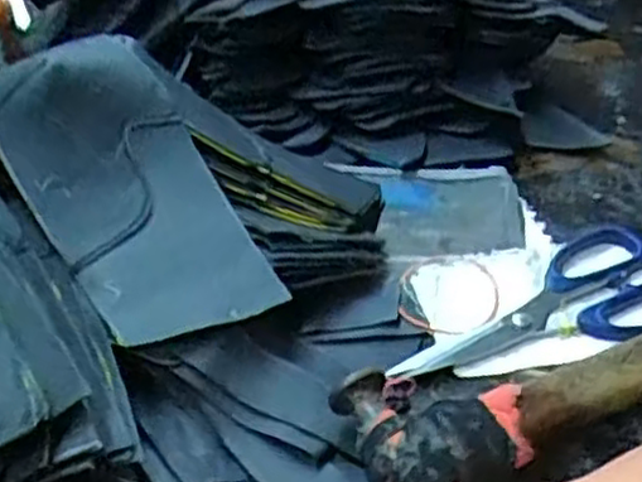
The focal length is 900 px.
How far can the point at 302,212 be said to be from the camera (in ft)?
1.654

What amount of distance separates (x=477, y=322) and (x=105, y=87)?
22.2 cm

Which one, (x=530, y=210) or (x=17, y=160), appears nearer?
(x=17, y=160)

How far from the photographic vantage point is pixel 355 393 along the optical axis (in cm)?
41.0

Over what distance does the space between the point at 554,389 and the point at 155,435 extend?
0.188m

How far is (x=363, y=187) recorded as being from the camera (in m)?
0.574

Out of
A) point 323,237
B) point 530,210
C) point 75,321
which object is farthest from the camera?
point 530,210

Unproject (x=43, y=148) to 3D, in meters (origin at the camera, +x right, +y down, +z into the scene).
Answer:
(-0.128, -0.042, 0.460)

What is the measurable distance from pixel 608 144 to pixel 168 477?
15.94 inches

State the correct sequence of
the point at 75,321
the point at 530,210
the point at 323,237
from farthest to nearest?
1. the point at 530,210
2. the point at 323,237
3. the point at 75,321

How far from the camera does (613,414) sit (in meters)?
0.428

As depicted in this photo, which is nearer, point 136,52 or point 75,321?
point 75,321

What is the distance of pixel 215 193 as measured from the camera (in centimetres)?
47.7

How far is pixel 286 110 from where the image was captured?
0.633m

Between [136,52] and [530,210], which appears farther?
[530,210]

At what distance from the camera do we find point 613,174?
625mm

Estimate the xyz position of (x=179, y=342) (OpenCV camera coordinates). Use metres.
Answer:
(-0.064, 0.048, 0.436)

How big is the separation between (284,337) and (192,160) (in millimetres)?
101

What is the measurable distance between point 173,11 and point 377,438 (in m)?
0.342

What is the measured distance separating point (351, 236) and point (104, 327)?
139 millimetres

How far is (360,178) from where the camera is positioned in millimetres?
581

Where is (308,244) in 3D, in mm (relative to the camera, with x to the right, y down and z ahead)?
(-5, 2, 484)

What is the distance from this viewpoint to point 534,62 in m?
0.678
